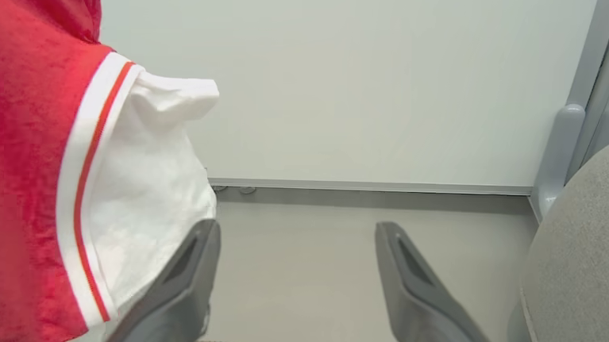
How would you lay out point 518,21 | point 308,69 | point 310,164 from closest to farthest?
point 518,21
point 308,69
point 310,164

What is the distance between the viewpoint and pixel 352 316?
0.610 m

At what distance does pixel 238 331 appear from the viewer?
23.79 inches

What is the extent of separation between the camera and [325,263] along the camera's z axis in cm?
70.8

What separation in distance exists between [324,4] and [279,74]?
13.3cm

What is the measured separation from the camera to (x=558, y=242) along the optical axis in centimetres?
40.3

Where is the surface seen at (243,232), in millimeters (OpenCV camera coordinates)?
(-127, 129, 797)

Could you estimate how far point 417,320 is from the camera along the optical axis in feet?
0.263

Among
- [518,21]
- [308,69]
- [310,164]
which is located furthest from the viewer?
[310,164]

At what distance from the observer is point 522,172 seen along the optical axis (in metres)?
0.702

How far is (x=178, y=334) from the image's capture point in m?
0.079

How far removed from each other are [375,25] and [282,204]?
0.417 meters

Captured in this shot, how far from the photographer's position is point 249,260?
0.732 metres

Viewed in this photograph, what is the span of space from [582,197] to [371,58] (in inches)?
14.18

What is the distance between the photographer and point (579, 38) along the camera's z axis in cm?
57.5

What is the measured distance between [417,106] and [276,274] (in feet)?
1.241

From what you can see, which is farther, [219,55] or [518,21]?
[219,55]

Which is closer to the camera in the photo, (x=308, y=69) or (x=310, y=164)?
(x=308, y=69)

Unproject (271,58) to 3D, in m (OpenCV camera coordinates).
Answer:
(-0.055, -0.187, 0.662)

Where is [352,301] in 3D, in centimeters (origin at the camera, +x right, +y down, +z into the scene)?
(7.9, 21.6, 63.4)

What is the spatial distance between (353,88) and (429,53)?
12.7cm

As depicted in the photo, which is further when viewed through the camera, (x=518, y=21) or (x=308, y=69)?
(x=308, y=69)

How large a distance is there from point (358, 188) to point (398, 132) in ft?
0.464
